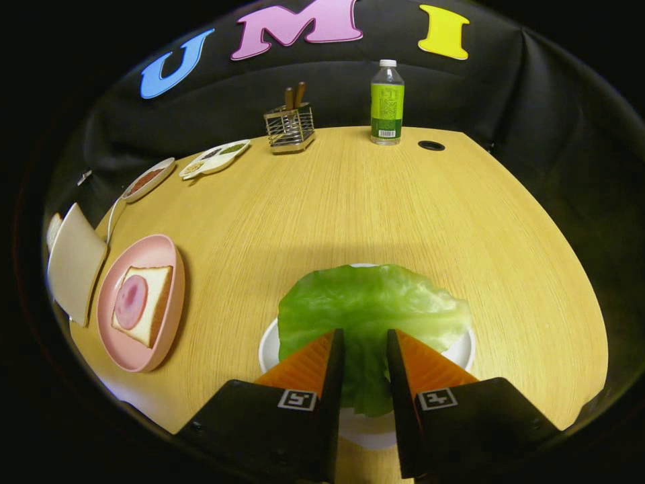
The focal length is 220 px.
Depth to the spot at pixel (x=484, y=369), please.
It's 10.2 cm away.
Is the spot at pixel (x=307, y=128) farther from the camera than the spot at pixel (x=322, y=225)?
Yep
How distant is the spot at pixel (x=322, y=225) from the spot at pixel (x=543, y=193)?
Around 78.6 cm.
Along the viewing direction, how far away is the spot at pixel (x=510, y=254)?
Estimated at 17.6 cm.
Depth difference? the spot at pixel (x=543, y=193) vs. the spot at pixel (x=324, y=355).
Something like 34.1 cm.
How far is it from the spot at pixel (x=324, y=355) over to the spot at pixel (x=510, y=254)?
About 22.3 cm.
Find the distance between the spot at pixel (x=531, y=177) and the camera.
47.5 cm, roughly.
